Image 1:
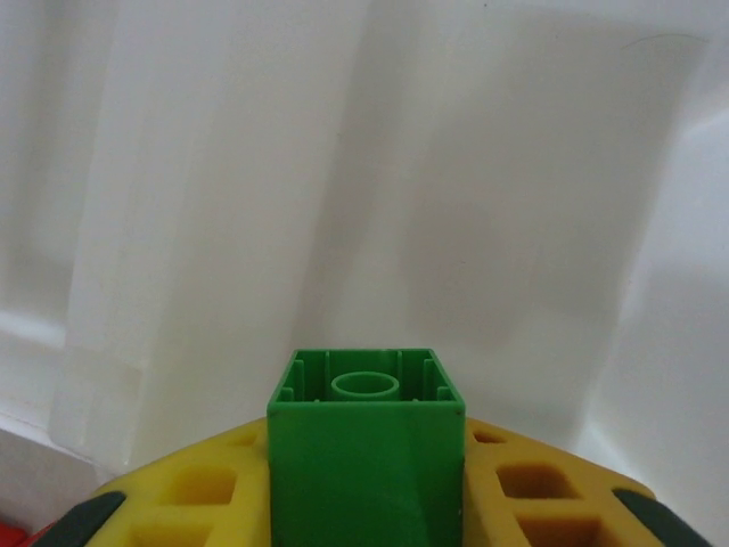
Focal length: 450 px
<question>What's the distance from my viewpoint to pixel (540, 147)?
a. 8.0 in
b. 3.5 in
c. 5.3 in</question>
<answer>c. 5.3 in</answer>
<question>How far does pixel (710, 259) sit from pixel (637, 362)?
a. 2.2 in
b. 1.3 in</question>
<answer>b. 1.3 in</answer>
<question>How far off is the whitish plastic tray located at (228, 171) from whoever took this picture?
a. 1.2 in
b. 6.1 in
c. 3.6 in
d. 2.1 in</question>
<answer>b. 6.1 in</answer>
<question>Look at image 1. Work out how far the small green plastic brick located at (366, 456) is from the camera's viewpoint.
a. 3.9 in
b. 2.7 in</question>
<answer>b. 2.7 in</answer>
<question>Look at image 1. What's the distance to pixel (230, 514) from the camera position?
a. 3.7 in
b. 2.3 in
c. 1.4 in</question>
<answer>b. 2.3 in</answer>
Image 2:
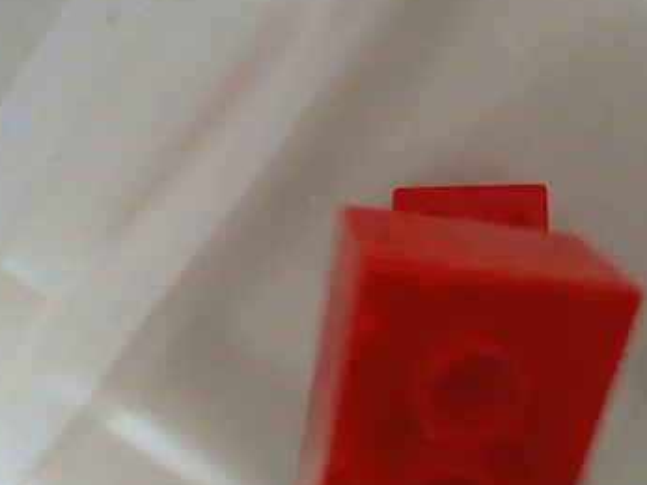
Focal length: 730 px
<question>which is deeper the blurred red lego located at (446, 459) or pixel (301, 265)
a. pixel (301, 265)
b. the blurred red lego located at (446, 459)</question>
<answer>a. pixel (301, 265)</answer>
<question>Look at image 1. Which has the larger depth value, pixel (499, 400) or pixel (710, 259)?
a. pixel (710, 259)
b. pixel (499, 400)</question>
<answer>b. pixel (499, 400)</answer>
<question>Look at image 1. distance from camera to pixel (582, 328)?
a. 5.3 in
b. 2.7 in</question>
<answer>a. 5.3 in</answer>
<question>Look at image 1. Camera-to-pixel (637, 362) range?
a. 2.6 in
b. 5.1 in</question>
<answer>b. 5.1 in</answer>
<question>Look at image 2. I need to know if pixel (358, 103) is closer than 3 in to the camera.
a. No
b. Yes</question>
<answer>a. No</answer>
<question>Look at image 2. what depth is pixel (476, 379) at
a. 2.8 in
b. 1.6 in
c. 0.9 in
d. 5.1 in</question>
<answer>a. 2.8 in</answer>
